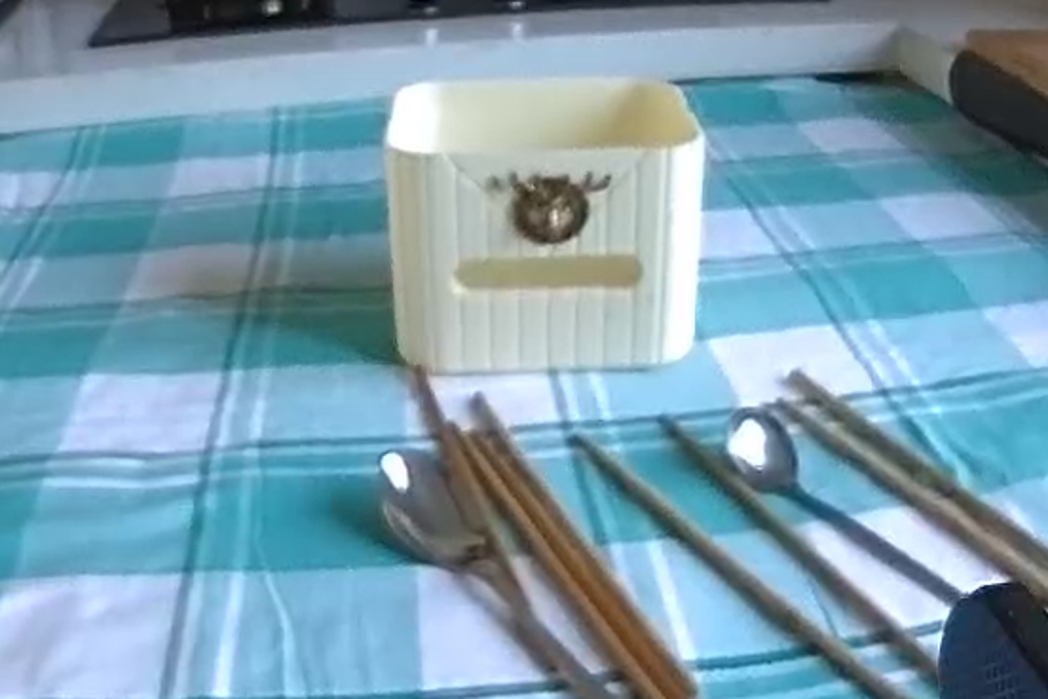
Question: I'm curious how wide the cream utensil holder at x=542, y=204 is. No need to be exact.
Answer: ~16 cm

Question: Give the 3D distance separating the metal spoon at x=762, y=453 and the cream utensil holder at x=542, y=204. No need to be exact.
Answer: ~16 cm

